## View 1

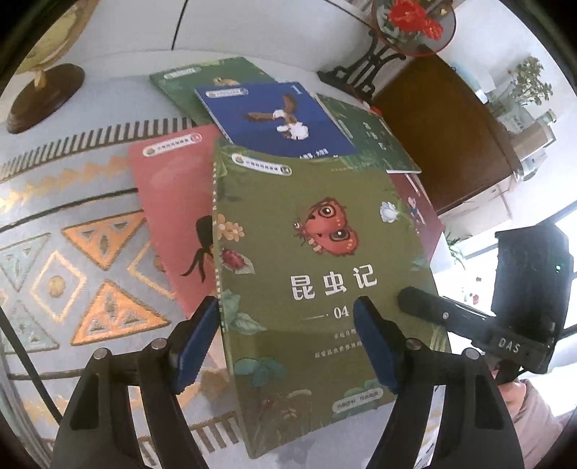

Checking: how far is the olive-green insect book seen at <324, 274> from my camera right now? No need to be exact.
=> About 0.16 metres from the camera.
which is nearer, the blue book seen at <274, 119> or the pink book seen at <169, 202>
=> The pink book is nearer.
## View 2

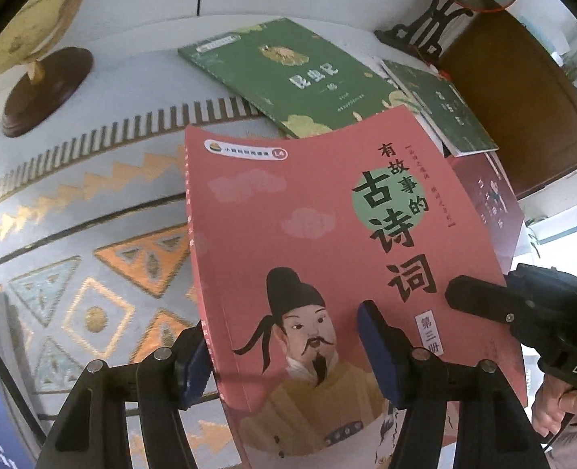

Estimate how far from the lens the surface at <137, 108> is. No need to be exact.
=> 0.17 metres from the camera.
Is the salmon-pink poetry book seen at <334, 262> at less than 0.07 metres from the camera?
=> No
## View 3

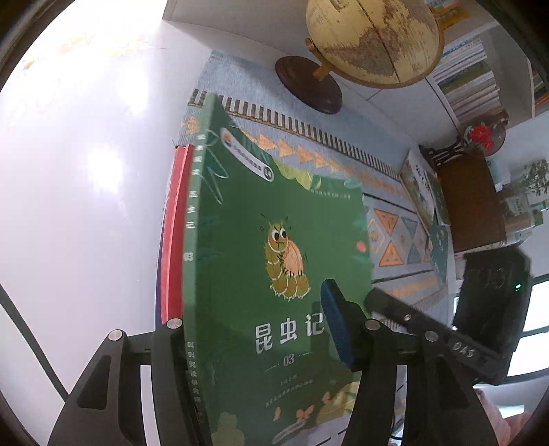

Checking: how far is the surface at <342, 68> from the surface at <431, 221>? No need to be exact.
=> Around 0.45 metres, point to point.
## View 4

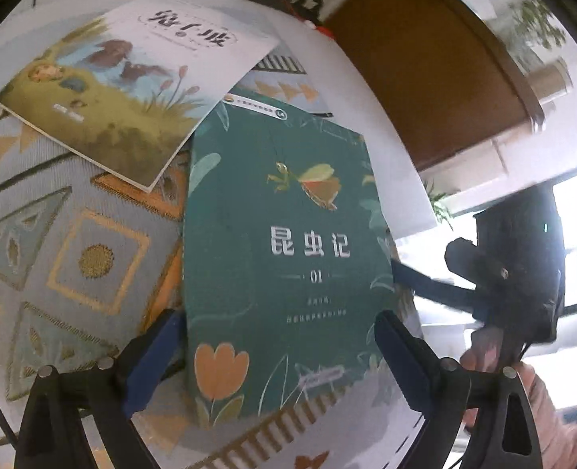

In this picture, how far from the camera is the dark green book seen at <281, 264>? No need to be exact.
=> I'd say 0.13 metres.
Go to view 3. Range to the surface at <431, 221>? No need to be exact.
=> Roughly 0.45 metres.
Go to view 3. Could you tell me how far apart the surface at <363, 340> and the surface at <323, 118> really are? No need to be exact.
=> 0.31 metres or so.
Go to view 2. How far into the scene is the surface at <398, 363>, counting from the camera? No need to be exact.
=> 0.07 metres or so.
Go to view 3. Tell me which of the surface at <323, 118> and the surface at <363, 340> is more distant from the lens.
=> The surface at <323, 118> lies farther out.
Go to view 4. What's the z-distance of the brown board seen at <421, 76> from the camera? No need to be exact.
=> I'd say 0.30 metres.
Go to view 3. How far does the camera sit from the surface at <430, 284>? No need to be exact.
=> The camera is 0.39 metres from the surface at <430, 284>.
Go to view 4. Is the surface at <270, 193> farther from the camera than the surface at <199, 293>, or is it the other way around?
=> The surface at <270, 193> is the more distant one.
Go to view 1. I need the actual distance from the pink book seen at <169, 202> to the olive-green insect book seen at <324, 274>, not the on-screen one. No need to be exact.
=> 0.13 metres or so.
